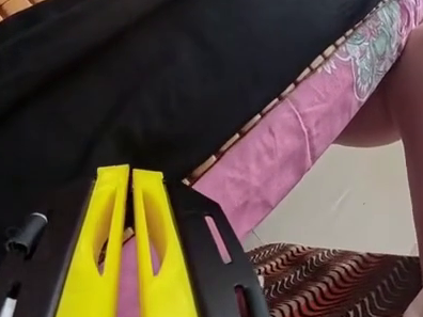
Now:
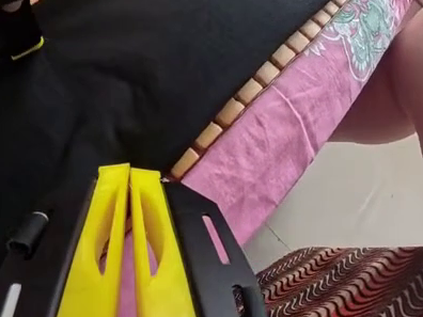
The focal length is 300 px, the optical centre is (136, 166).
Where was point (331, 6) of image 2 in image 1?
[348, 30]
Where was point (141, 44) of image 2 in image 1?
[171, 42]
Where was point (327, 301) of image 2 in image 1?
[297, 295]
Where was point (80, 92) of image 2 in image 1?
[109, 83]
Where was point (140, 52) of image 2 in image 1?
[170, 51]
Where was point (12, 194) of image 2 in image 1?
[34, 181]
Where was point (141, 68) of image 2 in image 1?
[170, 67]
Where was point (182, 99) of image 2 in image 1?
[206, 104]
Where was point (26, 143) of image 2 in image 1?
[50, 130]
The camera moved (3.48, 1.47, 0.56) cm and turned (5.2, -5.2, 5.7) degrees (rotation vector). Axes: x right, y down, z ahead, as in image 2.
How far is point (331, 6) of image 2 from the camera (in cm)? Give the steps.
Same point in image 1: (348, 30)
Lens distortion: too large to triangulate
Depth by eye ≈ 24.1 cm
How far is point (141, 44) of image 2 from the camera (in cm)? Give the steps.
Same point in image 1: (171, 42)
Lens distortion: too large to triangulate
Depth by eye ≈ 21.8 cm
